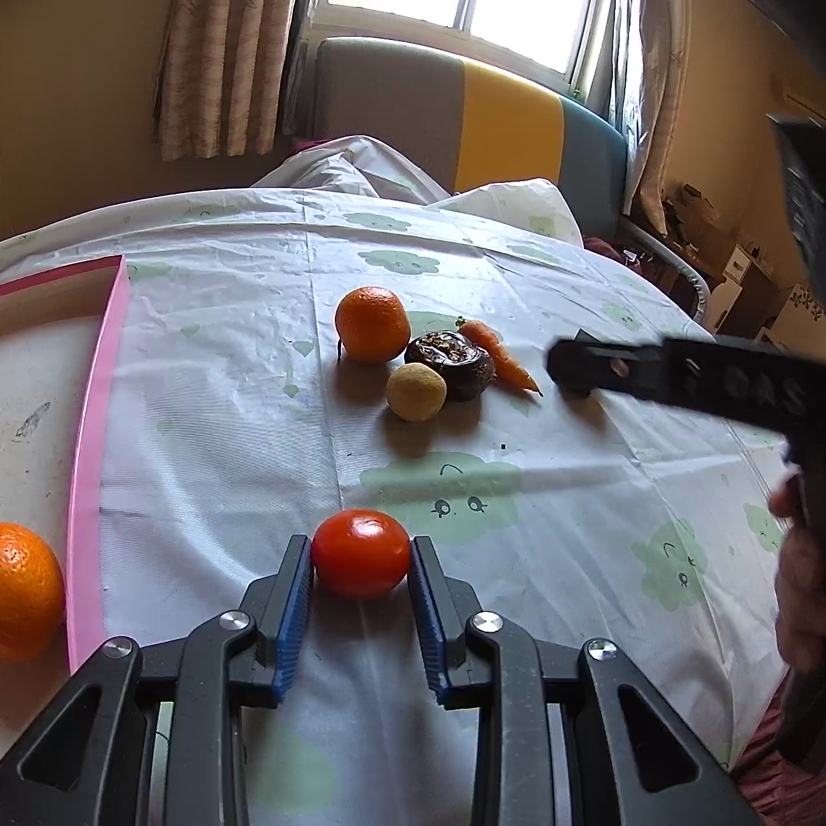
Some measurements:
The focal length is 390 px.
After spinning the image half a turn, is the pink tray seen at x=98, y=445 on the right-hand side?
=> Yes
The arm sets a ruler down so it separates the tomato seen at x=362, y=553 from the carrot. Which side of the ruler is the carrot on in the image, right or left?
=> Right
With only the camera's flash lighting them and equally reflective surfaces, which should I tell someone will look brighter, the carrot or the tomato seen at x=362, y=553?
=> The tomato
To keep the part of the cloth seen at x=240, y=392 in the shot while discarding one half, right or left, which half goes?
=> Right
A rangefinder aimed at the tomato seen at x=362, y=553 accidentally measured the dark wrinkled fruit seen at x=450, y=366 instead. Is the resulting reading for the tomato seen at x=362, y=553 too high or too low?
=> Too high
